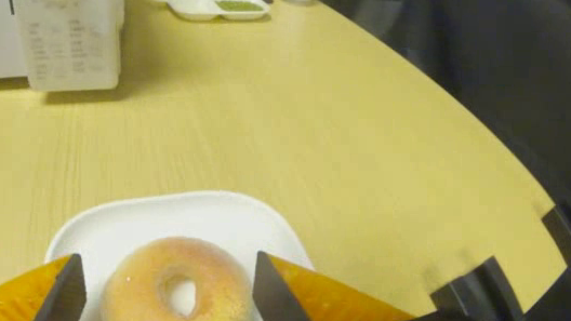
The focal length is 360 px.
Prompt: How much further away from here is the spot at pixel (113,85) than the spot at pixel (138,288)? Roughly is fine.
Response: 123 mm

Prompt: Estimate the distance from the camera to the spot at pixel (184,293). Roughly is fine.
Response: 154 mm

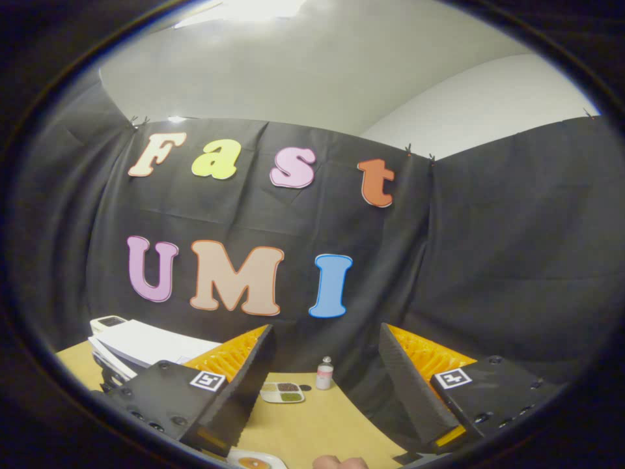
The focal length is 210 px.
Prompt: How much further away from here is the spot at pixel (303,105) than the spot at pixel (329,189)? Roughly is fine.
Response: 1174 mm

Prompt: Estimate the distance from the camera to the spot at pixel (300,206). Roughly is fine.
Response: 895 mm

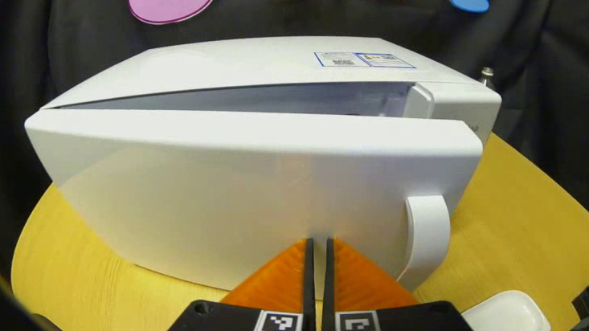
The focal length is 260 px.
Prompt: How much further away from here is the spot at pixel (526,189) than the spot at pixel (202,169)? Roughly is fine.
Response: 226 mm

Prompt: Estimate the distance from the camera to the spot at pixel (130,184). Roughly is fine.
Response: 138 mm

